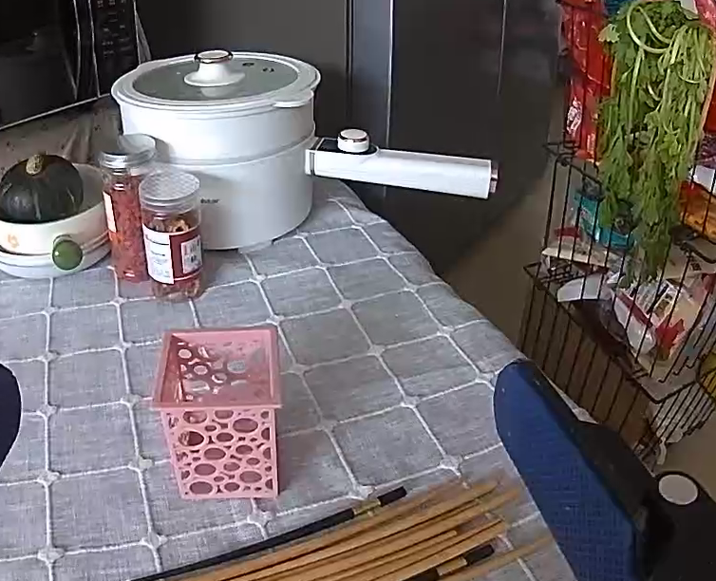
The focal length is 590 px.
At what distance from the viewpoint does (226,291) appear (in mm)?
589

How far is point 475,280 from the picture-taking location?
117.8cm

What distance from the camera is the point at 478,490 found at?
39.9 cm

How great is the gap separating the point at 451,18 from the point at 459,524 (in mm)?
737

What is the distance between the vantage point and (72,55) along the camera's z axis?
67.1 centimetres

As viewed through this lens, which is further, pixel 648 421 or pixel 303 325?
pixel 648 421

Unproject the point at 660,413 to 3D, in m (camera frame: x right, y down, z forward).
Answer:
(0.416, 0.177, 0.713)

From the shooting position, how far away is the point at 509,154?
4.091 ft

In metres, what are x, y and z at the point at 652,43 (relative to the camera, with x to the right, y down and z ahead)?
(0.275, -0.207, 0.446)

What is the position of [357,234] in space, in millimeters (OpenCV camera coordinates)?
(0, -66, 690)

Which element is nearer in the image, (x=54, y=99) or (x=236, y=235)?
(x=236, y=235)

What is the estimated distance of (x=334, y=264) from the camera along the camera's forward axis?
63.8 cm

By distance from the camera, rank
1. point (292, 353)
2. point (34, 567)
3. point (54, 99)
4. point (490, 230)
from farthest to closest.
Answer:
1. point (490, 230)
2. point (54, 99)
3. point (292, 353)
4. point (34, 567)

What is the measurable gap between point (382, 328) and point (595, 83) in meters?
0.379

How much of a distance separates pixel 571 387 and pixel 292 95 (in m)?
0.547

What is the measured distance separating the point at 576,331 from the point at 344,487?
45.9cm

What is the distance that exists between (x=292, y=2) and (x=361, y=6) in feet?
0.410

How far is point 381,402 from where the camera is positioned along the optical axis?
477 millimetres

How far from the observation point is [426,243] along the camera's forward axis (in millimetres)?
1036

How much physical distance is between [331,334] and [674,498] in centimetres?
47.5

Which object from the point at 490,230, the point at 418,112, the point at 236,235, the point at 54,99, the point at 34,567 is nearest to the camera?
the point at 34,567

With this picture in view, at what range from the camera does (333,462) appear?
42.2cm

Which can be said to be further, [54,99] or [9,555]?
[54,99]
